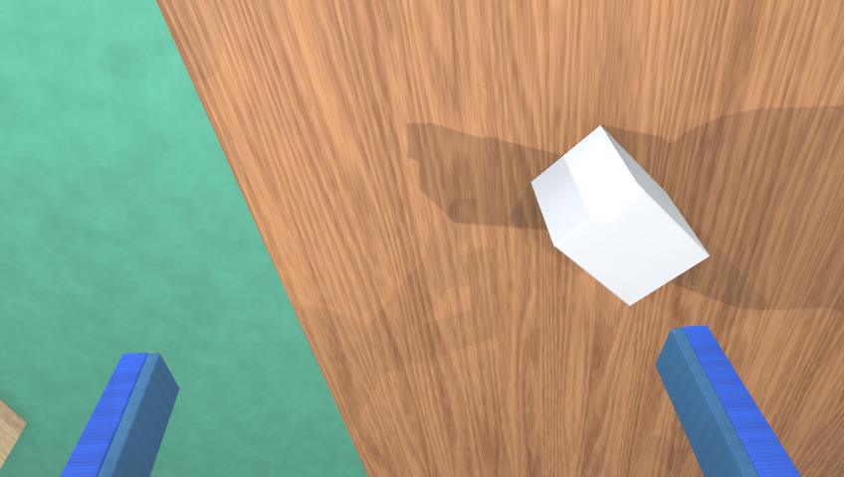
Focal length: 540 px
- Please say distance from gripper finger tip until pixel <787, 440>. [cm]
- 39.9cm.
- How far should the hand move laterally to line up with the block at <615, 219>? [cm]
- 7.4cm to the right.
- Is pixel <375, 80> leftwards compared to the claw?
- Yes.
- how far to pixel <611, 453> from the fingertips
[cm]
- 33.5cm.
- What is the distance between the camera and the block at <615, 219>? [cm]
- 19.5cm.
